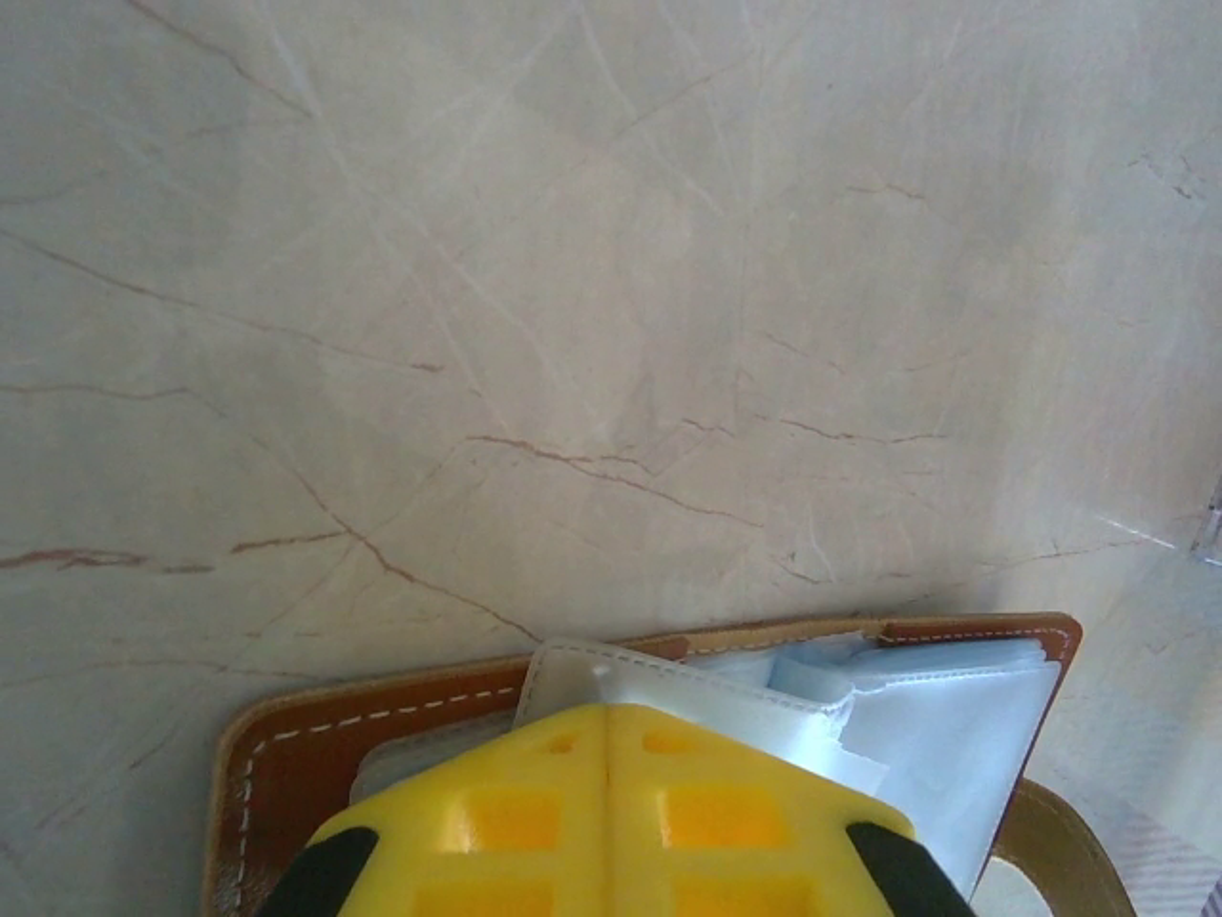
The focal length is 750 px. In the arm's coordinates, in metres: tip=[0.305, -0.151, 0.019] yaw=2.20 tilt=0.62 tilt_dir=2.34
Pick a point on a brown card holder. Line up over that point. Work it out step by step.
Brown card holder: pixel (291, 755)
Where the gripper would land: (575, 714)
Error right in the picture ≈ -0.034 m
Error up in the picture ≈ 0.014 m, ignoring height (the point only appears below the landing spot because of the viewpoint)
Picture right, in the arm's axes = (cos(yaw), sin(yaw)) = (cos(2.20), sin(2.20)) = (-0.589, 0.808)
Picture up, in the arm's axes = (-sin(yaw), cos(yaw)) = (-0.808, -0.589)
Move = error right · picture right + error up · picture up = -0.034 · (-0.589, 0.808) + 0.014 · (-0.808, -0.589) = (0.009, -0.036) m
New position = tip + move = (0.305, -0.151) + (0.009, -0.036) = (0.314, -0.187) m
Length of the move = √(0.009² + (-0.036)²) = 0.037 m
Lined up before moving (within 0.02 m)? 0.037 ≥ 0.02, so no
